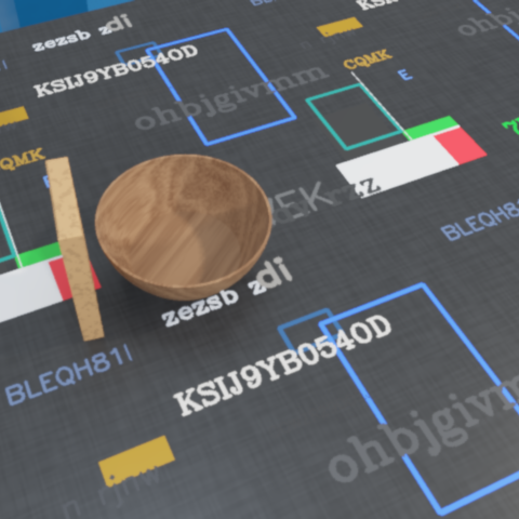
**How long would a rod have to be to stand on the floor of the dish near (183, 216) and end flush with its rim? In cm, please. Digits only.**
2.9

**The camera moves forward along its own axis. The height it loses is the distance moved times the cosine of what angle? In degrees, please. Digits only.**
38

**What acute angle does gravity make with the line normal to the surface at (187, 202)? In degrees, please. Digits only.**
57

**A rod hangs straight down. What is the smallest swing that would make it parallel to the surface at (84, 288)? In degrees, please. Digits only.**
0

